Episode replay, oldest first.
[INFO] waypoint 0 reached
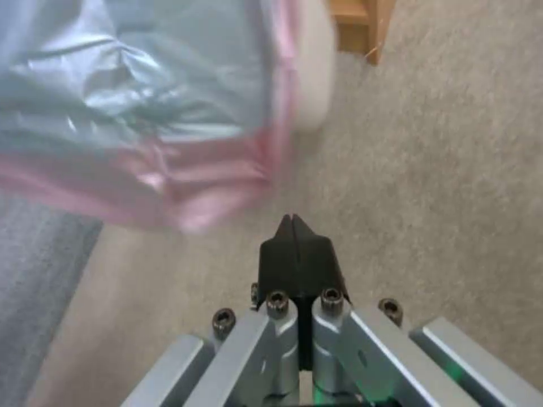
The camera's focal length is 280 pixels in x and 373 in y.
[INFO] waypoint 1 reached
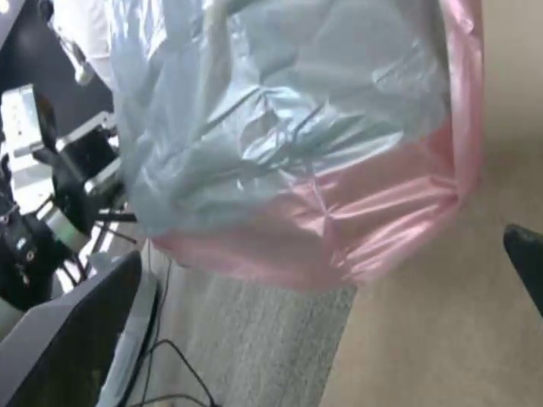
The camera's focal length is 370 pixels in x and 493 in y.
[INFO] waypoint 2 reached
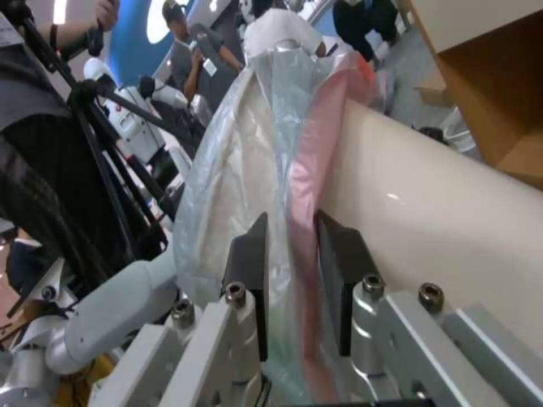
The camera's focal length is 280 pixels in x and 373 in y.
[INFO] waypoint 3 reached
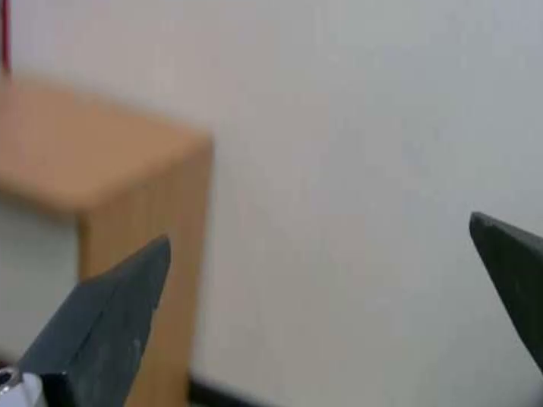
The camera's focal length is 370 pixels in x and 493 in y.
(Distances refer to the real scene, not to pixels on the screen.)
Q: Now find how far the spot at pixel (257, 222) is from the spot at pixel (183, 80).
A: roughly 0.239 metres
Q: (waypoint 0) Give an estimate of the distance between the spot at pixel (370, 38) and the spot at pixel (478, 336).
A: roughly 0.347 metres
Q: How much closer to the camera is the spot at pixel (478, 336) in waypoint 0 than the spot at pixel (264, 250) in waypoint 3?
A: 0.422 metres
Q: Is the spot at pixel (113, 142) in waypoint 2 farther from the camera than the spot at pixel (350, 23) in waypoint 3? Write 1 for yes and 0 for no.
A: 1
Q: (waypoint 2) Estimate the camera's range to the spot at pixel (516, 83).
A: roughly 0.527 metres
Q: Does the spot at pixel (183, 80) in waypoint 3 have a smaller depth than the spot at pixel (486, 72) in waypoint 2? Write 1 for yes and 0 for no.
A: 0
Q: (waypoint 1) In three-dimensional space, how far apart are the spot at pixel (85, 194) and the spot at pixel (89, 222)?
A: roughly 0.021 metres
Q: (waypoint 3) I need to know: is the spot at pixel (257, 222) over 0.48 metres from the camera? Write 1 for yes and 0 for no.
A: 1
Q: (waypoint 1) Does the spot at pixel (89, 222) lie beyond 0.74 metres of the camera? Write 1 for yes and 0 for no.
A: 0
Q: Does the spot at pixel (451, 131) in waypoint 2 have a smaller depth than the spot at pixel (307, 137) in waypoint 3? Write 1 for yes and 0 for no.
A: 0
